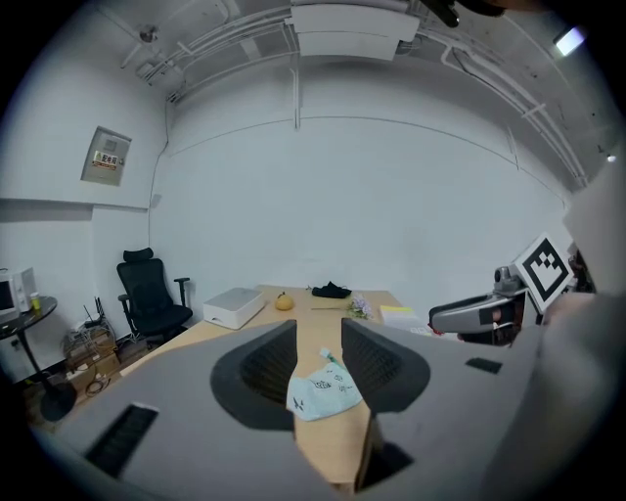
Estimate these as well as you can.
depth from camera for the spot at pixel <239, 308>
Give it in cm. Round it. 56 cm
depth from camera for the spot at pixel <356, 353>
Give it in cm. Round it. 9 cm
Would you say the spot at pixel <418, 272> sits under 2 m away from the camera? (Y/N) Y
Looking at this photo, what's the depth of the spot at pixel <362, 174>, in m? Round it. 1.00 m
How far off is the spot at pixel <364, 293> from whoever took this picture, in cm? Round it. 100 cm
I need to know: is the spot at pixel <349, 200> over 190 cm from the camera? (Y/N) N
